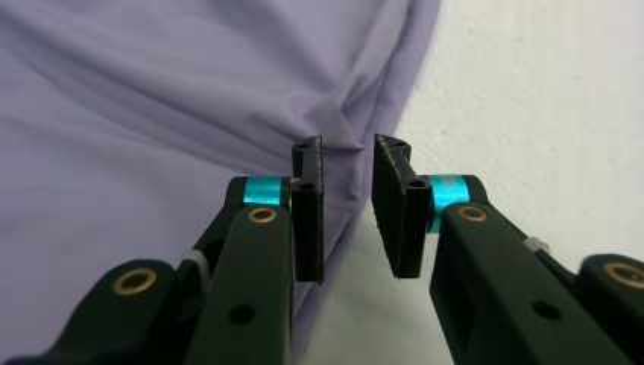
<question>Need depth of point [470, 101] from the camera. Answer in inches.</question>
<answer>approximately 5.8 inches</answer>
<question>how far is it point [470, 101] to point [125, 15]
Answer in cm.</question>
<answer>approximately 17.9 centimeters</answer>
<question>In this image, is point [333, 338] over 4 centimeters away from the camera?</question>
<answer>yes</answer>
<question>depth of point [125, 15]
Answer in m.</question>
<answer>approximately 0.172 meters</answer>
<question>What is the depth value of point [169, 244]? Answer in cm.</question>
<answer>approximately 11.0 centimeters</answer>
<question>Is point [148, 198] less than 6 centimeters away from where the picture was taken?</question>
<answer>no</answer>
